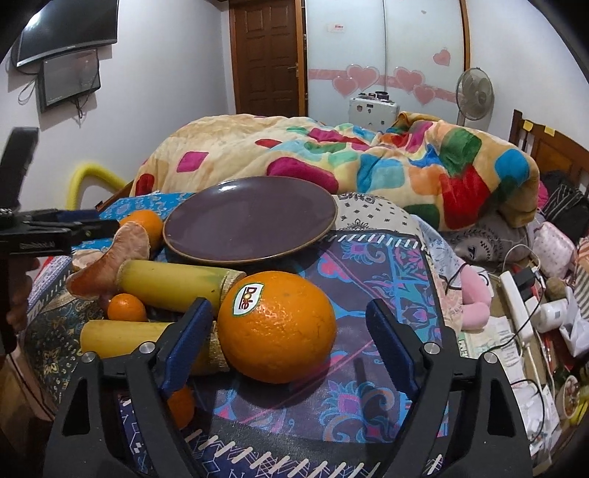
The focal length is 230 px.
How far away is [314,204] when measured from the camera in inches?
10.13

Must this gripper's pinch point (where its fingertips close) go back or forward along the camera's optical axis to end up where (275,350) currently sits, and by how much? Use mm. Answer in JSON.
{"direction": "back", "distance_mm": 38}

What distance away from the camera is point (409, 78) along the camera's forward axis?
4.319 feet

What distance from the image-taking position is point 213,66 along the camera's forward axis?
5.986 feet

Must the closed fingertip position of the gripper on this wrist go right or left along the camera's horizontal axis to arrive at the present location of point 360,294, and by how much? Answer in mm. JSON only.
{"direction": "right", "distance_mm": 55}

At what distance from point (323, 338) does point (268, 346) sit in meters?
0.026

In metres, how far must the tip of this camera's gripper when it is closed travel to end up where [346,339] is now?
0.047

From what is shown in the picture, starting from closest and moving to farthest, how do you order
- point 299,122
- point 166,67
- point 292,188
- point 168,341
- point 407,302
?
point 168,341 < point 407,302 < point 292,188 < point 299,122 < point 166,67

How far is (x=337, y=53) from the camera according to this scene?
1370mm

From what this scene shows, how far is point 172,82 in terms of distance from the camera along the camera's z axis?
135.5 centimetres

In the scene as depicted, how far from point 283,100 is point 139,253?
102.72 inches

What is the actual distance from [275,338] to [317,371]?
0.053m

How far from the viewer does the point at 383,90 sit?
1.466m

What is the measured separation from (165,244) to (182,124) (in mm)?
1942

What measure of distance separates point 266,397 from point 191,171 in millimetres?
567

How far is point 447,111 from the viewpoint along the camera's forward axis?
1.361 metres

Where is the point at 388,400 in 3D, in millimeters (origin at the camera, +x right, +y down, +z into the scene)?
(59, 92, 100)

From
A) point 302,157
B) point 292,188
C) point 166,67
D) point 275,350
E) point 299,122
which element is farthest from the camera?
point 166,67

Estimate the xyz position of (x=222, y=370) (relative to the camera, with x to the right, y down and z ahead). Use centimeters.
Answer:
(-3.6, 7.0, 10.9)

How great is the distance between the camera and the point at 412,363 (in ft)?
0.202

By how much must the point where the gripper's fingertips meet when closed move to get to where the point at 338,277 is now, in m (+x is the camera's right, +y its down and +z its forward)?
(0.040, -0.009, 0.055)

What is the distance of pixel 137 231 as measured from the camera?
0.179 meters

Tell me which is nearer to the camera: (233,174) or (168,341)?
(168,341)

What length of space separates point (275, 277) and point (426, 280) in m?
0.138

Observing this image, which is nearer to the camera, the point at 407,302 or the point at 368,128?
the point at 407,302

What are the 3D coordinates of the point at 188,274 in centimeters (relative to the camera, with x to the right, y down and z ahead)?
(-7.0, 2.1, 14.9)

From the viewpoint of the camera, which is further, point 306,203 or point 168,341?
point 306,203
